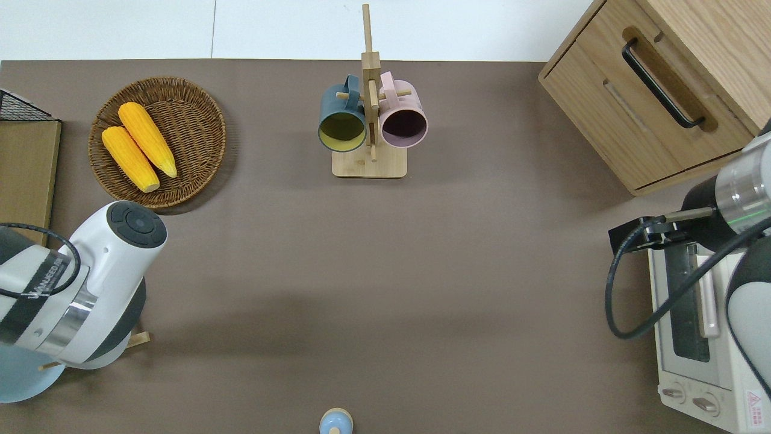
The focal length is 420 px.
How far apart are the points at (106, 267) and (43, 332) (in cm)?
7.9
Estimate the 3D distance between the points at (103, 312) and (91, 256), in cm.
7.0
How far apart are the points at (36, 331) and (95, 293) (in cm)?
5.7
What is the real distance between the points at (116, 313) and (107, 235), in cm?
8.4
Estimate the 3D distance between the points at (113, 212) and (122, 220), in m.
0.013
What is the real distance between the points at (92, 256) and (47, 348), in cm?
10.0
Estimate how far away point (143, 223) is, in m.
0.487
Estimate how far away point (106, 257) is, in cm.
45.0
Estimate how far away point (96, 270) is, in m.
0.444
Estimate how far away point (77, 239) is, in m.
0.475
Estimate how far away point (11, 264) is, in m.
0.395
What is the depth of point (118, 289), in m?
0.453
